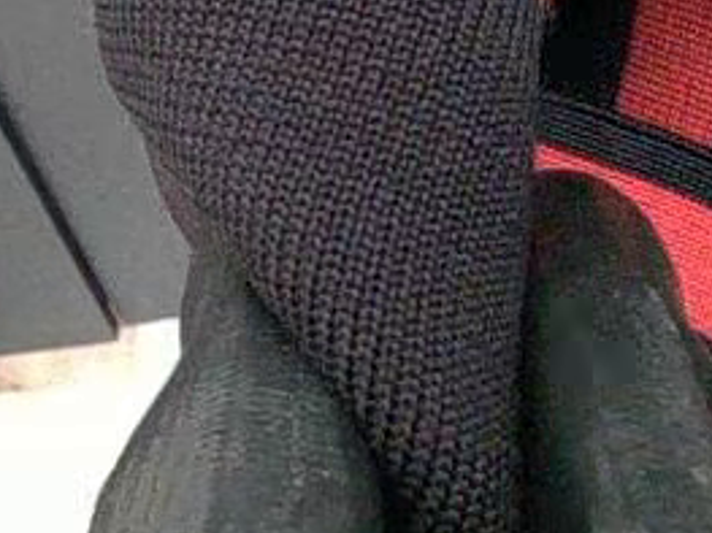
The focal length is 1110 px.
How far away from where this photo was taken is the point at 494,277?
67 mm

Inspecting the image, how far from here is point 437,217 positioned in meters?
0.066

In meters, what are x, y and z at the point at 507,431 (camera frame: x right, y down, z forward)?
(0.009, 0.010, 0.066)

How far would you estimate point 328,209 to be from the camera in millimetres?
66

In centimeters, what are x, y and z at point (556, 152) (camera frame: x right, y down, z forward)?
(2.0, -1.1, 10.7)

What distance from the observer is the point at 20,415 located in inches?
36.82

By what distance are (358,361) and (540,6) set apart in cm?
2.8

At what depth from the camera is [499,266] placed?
0.068 m

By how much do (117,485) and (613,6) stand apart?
75mm

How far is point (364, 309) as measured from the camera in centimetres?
6.5

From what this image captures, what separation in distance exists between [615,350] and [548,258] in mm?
11

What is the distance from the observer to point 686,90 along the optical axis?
0.113 metres

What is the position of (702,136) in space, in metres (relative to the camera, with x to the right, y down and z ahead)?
(0.036, -0.013, 0.112)

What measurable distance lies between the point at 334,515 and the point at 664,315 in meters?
0.026

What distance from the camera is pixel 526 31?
0.072 meters

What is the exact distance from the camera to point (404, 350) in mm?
64

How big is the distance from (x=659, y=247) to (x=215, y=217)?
0.108 feet

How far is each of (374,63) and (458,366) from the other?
0.019 m
